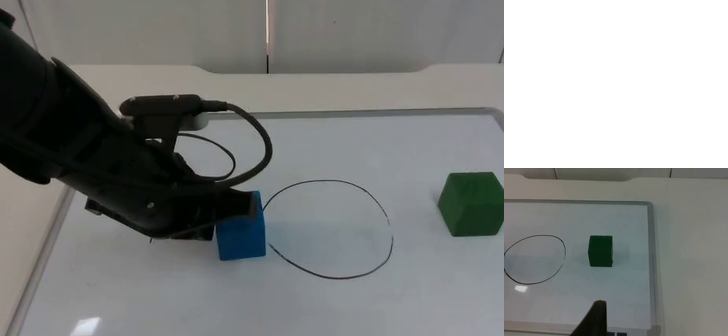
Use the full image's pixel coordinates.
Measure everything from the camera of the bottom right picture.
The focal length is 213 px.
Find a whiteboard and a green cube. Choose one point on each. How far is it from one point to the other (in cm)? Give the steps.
Whiteboard: pixel (651, 255), depth ≈ 48.5 cm
Green cube: pixel (601, 251), depth ≈ 42.8 cm
Gap across the image ≈ 11.0 cm
Depth gap = 48.5 - 42.8 = 5.7 cm
Distance = √(gap across the image² + depth gap²) = √(11.0² + 5.7²) = 12.4 cm
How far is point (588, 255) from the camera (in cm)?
44.0
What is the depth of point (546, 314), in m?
0.404
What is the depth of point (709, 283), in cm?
43.5
